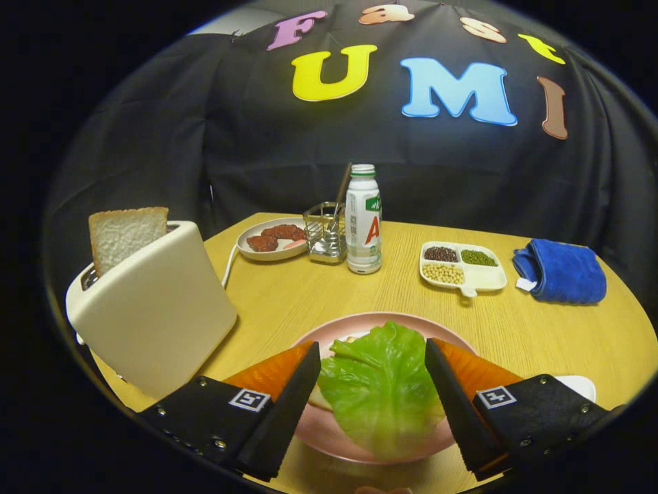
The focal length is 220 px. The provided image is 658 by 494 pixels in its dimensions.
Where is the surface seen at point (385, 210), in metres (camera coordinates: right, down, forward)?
(0.182, -0.140, 0.715)

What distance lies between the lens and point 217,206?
0.985m

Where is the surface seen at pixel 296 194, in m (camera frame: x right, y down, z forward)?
(-0.126, -0.220, 0.808)

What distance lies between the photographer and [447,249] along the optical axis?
40.3cm

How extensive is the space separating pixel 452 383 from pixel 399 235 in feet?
1.533

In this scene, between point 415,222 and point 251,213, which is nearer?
point 415,222

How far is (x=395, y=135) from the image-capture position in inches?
23.52

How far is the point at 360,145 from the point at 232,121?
0.600 metres

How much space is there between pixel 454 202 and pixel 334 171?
41.1 centimetres

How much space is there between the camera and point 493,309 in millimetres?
248

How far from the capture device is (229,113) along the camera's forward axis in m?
0.750

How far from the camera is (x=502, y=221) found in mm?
578

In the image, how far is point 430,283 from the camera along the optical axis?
0.313m

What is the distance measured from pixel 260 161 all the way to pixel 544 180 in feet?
3.396

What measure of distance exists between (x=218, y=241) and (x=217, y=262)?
148 mm

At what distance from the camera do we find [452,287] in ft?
0.990

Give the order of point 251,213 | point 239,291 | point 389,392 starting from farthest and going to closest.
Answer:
point 251,213 → point 239,291 → point 389,392

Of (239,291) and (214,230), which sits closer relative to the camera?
(239,291)

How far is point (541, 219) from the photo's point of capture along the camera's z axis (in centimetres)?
50.5

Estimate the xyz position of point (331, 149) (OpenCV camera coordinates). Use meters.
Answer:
(-0.007, -0.374, 0.691)

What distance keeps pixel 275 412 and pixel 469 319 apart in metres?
0.278

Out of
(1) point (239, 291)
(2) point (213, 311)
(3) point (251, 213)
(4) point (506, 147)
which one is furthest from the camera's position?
(3) point (251, 213)

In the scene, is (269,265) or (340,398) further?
(269,265)
